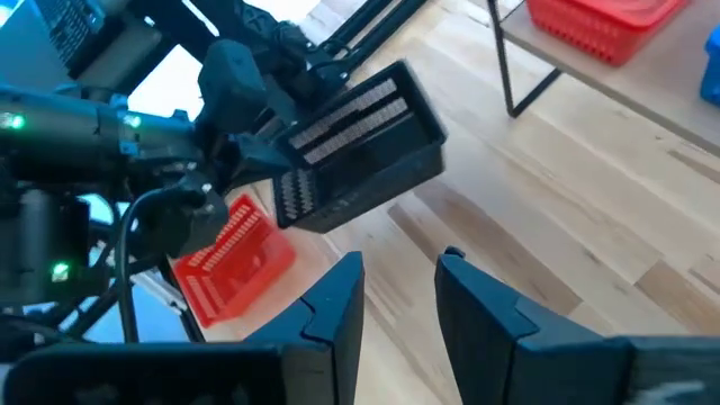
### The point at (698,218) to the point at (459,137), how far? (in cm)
Looks like 26.1 centimeters.

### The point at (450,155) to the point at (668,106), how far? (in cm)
Looks like 23.7 centimeters.

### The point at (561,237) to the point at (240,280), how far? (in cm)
Looks like 42.0 centimeters.

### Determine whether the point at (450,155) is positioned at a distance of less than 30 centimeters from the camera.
No.

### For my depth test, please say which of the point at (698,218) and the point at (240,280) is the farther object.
The point at (240,280) is farther.

